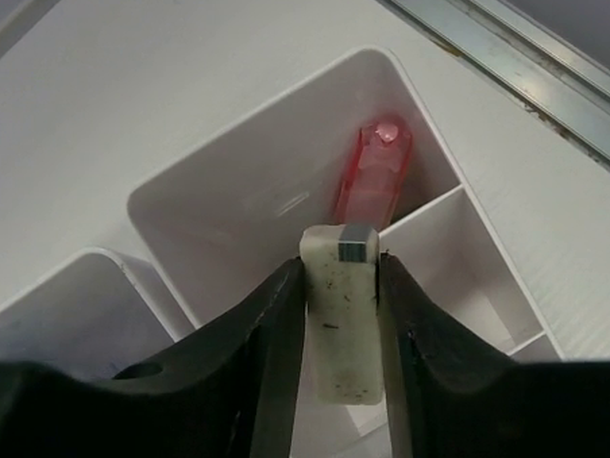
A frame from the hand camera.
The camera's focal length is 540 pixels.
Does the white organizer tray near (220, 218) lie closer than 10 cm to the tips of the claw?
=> yes
